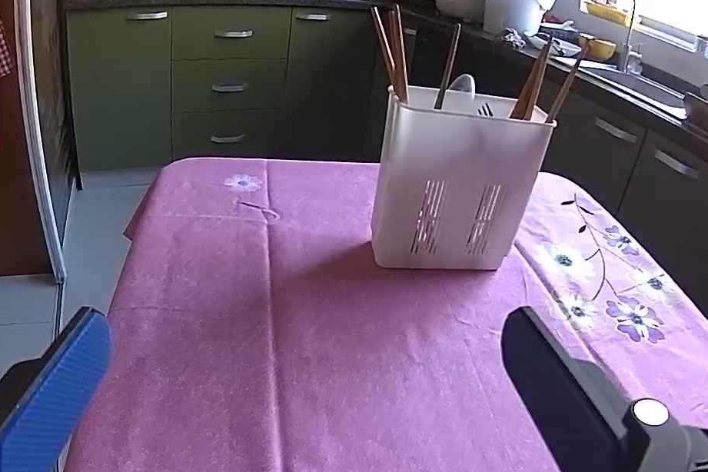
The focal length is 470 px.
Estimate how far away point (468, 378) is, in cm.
31.3
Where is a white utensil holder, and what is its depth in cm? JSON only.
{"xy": [457, 171], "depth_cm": 37.5}
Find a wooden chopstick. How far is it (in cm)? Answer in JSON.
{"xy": [547, 119], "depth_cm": 37.4}
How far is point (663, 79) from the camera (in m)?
1.216
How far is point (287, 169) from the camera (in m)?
0.586
